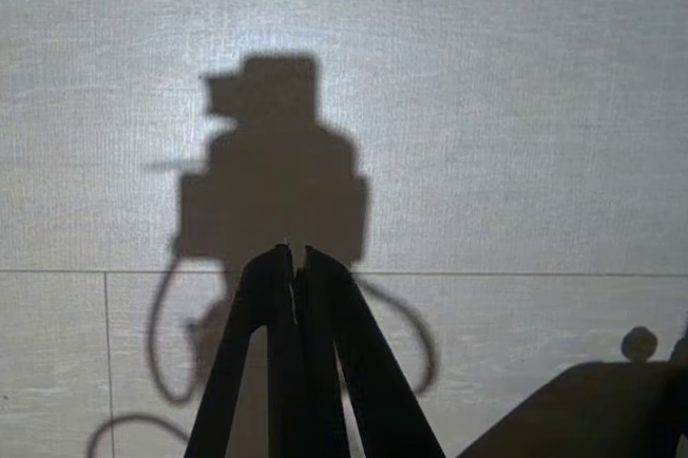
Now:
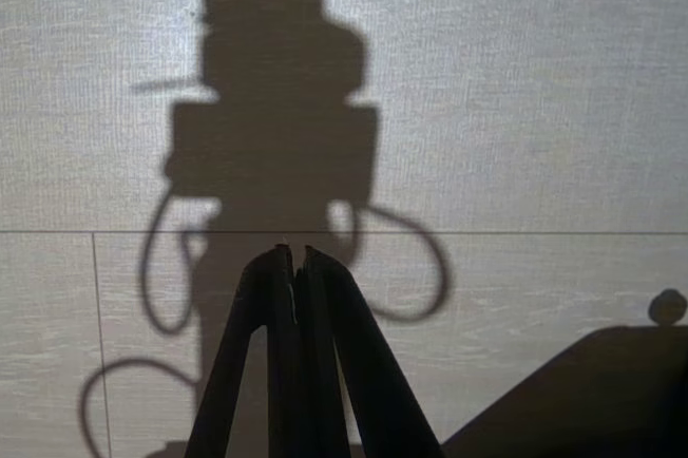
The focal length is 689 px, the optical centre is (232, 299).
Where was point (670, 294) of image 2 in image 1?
[640, 331]
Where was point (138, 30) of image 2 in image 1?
[151, 91]
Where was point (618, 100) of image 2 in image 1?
[581, 154]
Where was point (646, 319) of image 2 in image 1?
[619, 355]
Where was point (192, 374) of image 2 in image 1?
[195, 407]
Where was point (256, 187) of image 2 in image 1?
[256, 231]
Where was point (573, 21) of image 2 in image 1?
[536, 85]
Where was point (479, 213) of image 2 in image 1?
[460, 256]
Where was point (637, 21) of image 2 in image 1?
[593, 85]
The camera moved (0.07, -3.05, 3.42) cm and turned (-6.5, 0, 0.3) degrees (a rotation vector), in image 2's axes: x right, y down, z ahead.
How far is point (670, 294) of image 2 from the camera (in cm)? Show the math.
Same point in image 1: (640, 331)
Lens distortion: small
With the camera's turn undone = (640, 331) rotated by (6.5, 0, -0.3) degrees = (641, 251)
Disparity in y = 251 − 294 = -43 px
Pixels from centre = 251 − 299 = -48 px
Depth = (focal length × move down − pixels from centre × move ahead) ÷ disparity = (689 × (-3.05) − (-48) × 3.42) ÷ (-43) = (-2101.45 − (-164.16)) ÷ (-43) = -1937.29 ÷ (-43) = 45.1 cm
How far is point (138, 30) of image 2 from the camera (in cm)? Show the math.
Same point in image 1: (151, 91)
Lens distortion: small
With the camera's turn undone = (151, 91) rotated by (6.5, 0, -0.3) degrees = (146, 3)
Disparity in y = 3 − 30 = -27 px
Pixels from centre = 3 − 299 = -296 px
Depth = (focal length × move down − pixels from centre × move ahead) ÷ disparity = (689 × (-3.05) − (-296) × 3.42) ÷ (-27) = (-2101.45 − (-1012.32)) ÷ (-27) = -1089.13 ÷ (-27) = 40.3 cm
